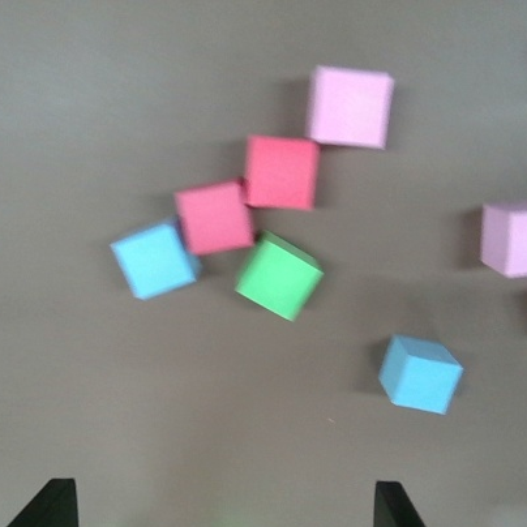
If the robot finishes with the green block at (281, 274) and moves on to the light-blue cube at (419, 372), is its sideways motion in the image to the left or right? right
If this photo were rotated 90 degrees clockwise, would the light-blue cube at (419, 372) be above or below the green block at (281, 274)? below
